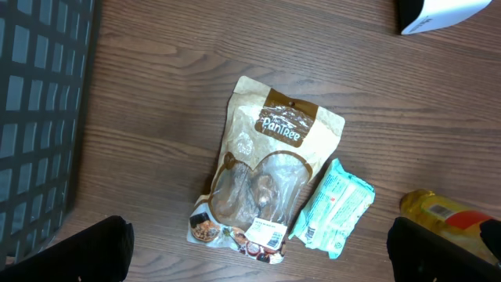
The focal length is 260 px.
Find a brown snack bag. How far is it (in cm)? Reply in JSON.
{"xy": [282, 131], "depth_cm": 33.7}
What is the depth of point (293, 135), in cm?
34.0
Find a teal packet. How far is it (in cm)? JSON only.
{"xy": [340, 202], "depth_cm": 33.9}
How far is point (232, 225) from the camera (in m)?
0.326
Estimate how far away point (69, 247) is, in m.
0.068
